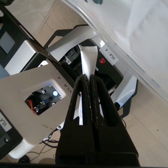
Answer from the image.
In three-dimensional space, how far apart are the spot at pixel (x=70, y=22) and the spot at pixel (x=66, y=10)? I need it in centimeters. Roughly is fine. about 9 cm
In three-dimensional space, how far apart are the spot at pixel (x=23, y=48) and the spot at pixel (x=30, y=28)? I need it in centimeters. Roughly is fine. about 87 cm
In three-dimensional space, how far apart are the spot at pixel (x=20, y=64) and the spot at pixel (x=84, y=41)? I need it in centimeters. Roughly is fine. about 41 cm
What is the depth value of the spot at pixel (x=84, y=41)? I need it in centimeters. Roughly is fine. about 79 cm
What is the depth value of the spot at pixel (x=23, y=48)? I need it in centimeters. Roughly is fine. about 46 cm
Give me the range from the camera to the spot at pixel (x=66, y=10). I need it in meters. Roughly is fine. about 1.05 m
